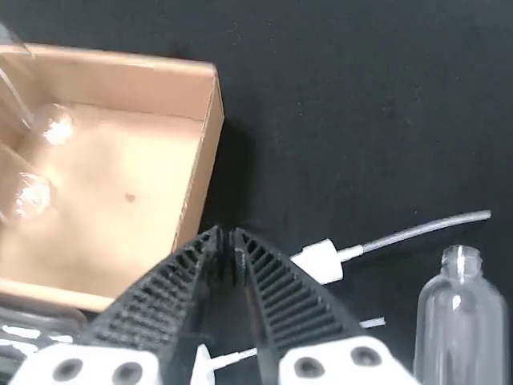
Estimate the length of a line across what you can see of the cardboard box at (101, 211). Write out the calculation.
Physical span ≈ 15.5 cm
Edge pixels: (90, 309), (120, 54)
Span in pixels = √((120 − 90)² + (309 − 54)²) = 257 px
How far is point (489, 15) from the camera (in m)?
0.296
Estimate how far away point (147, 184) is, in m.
0.254
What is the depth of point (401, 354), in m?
0.204
